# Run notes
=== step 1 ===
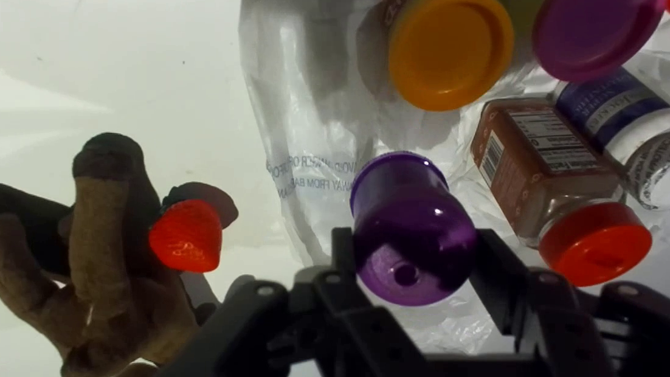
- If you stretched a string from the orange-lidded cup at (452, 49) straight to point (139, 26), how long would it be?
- 14.5 cm.
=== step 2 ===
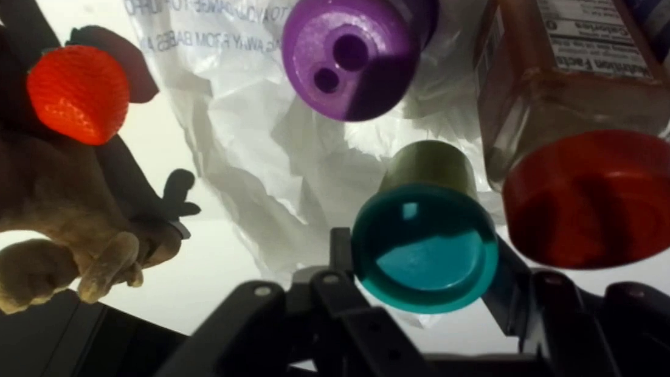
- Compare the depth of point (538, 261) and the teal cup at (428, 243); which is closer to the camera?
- Point (538, 261).
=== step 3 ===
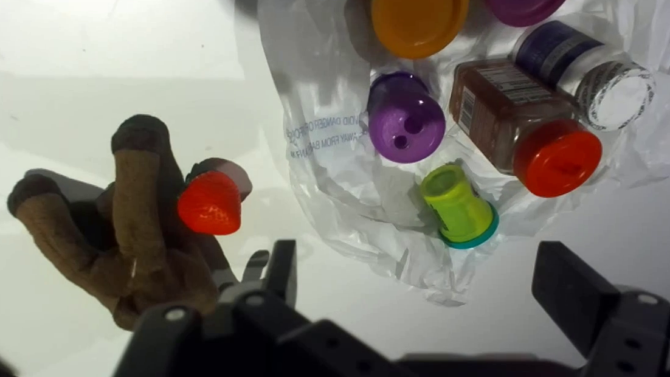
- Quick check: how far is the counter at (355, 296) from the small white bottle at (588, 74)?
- 29.3 cm.
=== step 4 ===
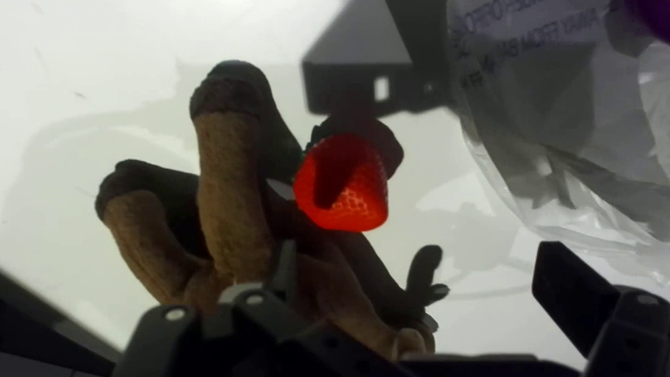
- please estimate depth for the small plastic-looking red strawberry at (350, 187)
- 19.0 cm.
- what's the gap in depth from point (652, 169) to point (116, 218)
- 5.9 cm.
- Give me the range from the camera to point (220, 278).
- 18.3 cm.
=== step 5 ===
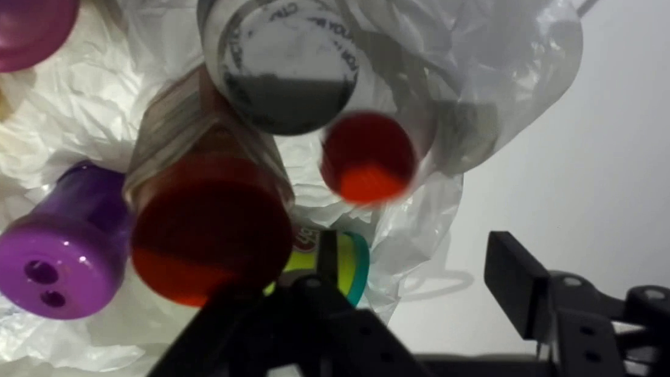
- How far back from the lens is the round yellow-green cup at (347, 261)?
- 22.8 cm.
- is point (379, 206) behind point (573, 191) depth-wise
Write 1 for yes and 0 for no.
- 0
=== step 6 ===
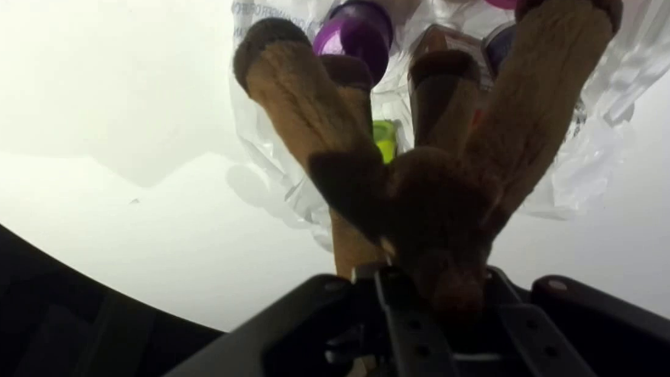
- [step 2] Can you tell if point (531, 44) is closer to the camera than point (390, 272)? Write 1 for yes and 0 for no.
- 1
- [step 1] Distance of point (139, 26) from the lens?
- 21.2 cm.
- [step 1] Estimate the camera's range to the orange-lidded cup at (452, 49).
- 18.1 cm.
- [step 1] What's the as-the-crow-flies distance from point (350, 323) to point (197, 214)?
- 19.1 cm.
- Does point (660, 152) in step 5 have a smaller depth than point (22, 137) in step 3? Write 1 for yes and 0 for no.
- 0
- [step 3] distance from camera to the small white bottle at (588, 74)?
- 25.5 cm.
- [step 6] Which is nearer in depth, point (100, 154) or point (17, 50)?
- Point (17, 50).
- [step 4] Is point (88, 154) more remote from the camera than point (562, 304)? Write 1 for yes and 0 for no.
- 1
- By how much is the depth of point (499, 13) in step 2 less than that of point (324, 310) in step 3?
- 30.1 cm.
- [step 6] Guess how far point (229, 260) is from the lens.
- 53.3 cm.
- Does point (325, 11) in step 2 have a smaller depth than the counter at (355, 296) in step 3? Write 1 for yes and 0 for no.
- 1
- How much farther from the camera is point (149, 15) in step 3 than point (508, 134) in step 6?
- 13.5 cm.
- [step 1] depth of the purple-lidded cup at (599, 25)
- 18.3 cm.
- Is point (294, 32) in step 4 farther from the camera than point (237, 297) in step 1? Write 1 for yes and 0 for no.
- 1
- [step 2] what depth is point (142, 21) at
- 14.6 cm.
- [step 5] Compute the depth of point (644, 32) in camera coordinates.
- 27.3 cm.
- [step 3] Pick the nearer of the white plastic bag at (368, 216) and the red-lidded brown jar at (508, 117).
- The red-lidded brown jar.
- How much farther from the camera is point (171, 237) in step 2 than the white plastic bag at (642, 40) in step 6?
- 6.9 cm.
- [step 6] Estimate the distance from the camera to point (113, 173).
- 42.9 cm.
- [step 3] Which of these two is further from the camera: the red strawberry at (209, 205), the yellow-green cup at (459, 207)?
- The yellow-green cup.
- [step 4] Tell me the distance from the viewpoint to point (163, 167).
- 23.5 cm.
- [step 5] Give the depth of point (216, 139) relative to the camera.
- 13.0 cm.
